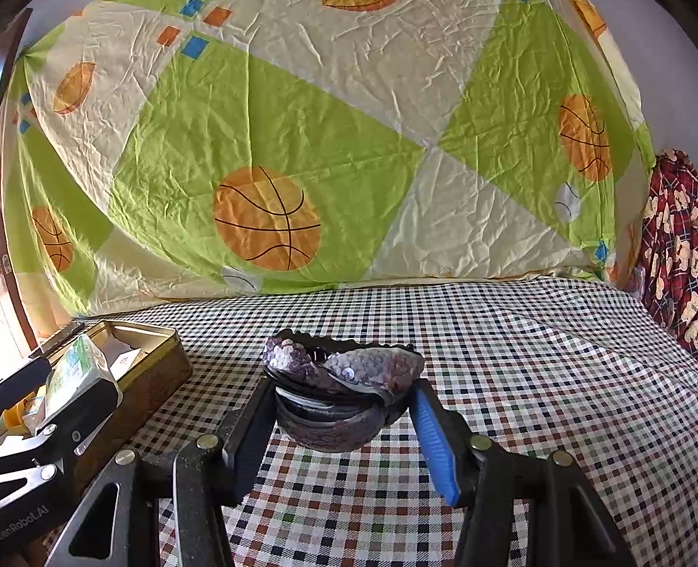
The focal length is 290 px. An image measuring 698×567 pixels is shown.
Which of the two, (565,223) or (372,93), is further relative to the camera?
(565,223)

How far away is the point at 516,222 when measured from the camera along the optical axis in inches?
15.40

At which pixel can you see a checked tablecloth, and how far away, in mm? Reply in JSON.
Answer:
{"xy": [506, 362], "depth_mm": 252}

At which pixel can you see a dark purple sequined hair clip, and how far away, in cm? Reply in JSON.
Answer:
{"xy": [341, 386], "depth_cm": 10.2}

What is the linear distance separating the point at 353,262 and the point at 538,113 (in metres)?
0.384

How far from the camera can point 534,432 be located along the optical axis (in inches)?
6.60

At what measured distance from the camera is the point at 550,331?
0.283m

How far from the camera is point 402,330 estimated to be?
33.1 centimetres

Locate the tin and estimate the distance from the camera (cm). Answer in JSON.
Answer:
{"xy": [157, 362], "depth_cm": 23.3}

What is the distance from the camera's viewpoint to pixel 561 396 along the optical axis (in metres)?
0.194

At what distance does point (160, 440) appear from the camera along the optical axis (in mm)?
186

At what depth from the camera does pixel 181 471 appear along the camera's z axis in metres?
0.053

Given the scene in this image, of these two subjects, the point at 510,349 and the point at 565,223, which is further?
the point at 565,223

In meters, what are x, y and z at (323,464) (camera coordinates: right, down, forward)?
(-0.017, 0.122, 0.171)

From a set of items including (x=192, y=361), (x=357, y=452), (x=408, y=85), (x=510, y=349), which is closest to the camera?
(x=357, y=452)

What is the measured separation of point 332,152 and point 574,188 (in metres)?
0.393

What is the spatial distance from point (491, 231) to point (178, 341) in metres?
0.434

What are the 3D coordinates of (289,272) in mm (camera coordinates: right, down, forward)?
(-88, -16, 429)

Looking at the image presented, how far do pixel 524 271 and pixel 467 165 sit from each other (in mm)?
193

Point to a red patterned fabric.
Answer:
(683, 247)

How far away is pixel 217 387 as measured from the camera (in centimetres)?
25.7
